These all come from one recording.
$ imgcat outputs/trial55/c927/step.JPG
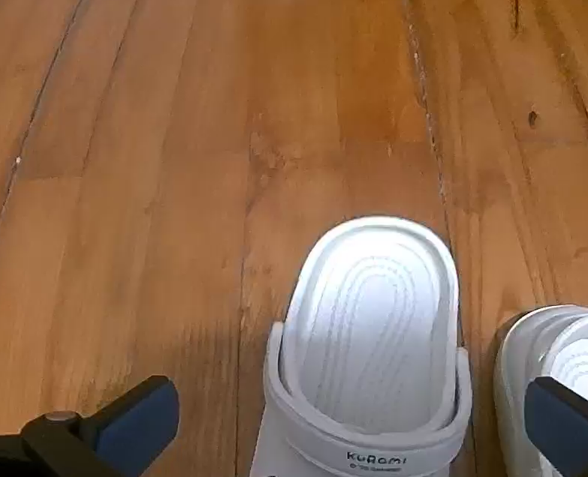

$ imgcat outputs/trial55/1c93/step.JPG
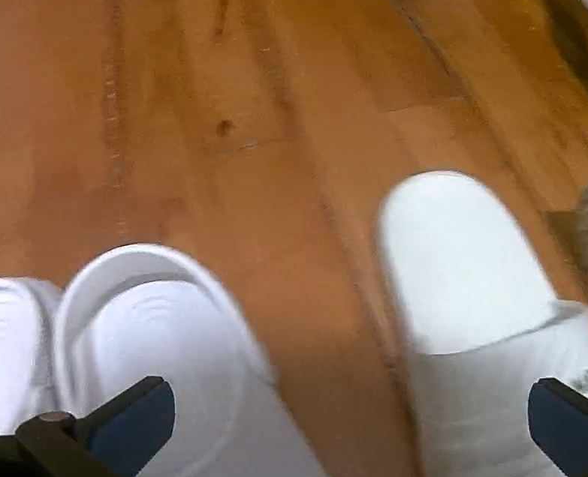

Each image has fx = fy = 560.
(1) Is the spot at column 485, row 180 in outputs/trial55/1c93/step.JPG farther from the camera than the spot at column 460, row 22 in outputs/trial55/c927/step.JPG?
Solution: no
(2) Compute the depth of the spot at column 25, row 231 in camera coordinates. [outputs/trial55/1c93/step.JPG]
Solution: 0.369 m
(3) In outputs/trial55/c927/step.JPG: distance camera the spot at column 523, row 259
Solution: 0.344 m
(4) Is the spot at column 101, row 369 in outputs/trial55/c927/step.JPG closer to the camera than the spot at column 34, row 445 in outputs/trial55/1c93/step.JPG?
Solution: no
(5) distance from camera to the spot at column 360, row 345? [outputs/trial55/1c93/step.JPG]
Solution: 0.309 m
